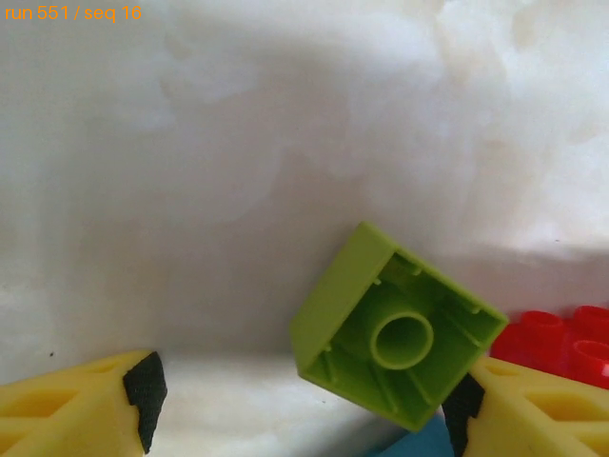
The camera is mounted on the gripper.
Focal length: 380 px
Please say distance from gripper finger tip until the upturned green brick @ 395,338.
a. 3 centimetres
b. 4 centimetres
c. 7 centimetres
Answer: a
